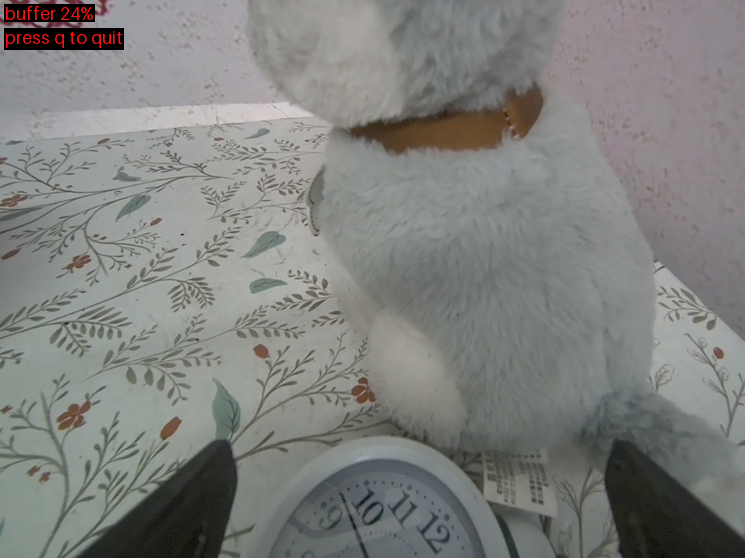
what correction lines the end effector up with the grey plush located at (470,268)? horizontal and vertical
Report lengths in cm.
1.5 cm to the right and 2.5 cm up.
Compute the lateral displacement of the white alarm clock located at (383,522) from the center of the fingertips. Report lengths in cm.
Just about 1.4 cm to the left.
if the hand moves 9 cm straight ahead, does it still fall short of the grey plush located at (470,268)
No.
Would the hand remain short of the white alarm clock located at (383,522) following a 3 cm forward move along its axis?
No.
